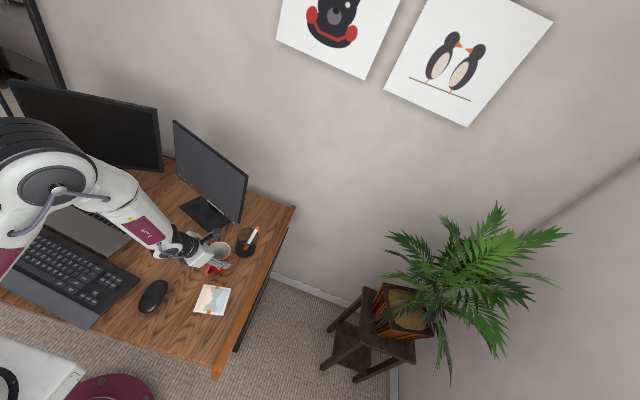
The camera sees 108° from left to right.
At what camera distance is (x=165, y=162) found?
3.845ft

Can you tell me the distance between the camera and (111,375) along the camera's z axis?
1.103 m

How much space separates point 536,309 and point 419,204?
0.570 m

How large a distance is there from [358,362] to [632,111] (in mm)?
1549

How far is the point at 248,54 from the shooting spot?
33.63 inches

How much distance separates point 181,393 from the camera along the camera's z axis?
3.845 feet

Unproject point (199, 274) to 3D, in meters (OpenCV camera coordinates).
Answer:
(-0.436, 0.269, 0.854)

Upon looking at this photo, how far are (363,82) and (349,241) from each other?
2.714ft

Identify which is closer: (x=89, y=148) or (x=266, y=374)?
(x=89, y=148)

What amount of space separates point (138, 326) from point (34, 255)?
38.6 cm

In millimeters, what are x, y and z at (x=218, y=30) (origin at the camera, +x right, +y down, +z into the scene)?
(-356, -594, 827)

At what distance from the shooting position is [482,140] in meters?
0.862

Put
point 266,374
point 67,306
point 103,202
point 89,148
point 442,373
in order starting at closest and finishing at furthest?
point 103,202
point 67,306
point 89,148
point 442,373
point 266,374

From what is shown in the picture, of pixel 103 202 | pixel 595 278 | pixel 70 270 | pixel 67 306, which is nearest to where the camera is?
pixel 103 202

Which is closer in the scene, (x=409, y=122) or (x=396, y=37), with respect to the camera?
(x=396, y=37)

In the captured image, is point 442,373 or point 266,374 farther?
point 266,374

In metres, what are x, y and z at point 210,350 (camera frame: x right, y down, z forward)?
(-0.330, 0.453, 0.711)

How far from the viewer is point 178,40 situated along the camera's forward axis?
0.876 metres

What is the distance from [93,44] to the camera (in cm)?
95.6

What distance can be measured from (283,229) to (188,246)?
487mm

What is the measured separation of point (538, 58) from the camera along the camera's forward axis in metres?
0.691

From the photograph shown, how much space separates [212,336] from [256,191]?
2.311 feet

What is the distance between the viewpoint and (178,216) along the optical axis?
98.8 centimetres
